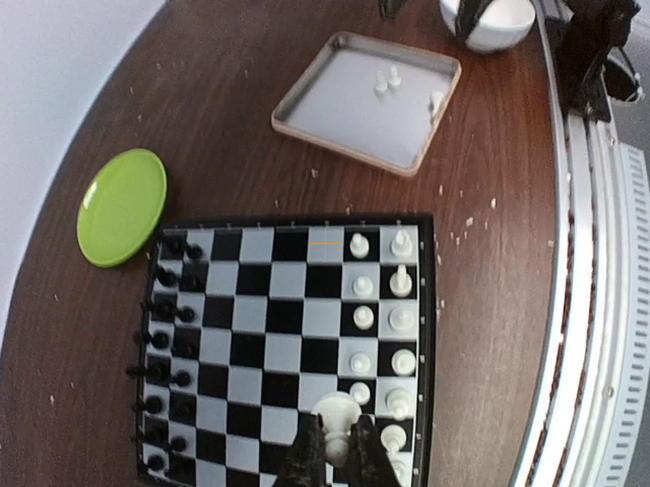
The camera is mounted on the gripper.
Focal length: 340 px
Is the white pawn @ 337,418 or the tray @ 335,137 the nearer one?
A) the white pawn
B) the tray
A) the white pawn
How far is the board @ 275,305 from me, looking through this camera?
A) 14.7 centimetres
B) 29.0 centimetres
B) 29.0 centimetres
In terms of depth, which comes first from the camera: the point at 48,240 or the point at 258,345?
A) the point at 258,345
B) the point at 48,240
A) the point at 258,345
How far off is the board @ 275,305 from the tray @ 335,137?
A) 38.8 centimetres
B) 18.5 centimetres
B) 18.5 centimetres
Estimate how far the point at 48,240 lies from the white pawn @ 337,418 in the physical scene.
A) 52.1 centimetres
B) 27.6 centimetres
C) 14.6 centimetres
A) 52.1 centimetres
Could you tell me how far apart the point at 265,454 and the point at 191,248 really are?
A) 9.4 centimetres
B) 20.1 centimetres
B) 20.1 centimetres
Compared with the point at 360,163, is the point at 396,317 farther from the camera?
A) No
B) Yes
A) No
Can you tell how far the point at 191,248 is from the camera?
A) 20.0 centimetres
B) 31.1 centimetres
B) 31.1 centimetres
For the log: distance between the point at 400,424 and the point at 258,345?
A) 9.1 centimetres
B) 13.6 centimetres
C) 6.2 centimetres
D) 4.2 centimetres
B) 13.6 centimetres
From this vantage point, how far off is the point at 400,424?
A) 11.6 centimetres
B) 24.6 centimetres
B) 24.6 centimetres
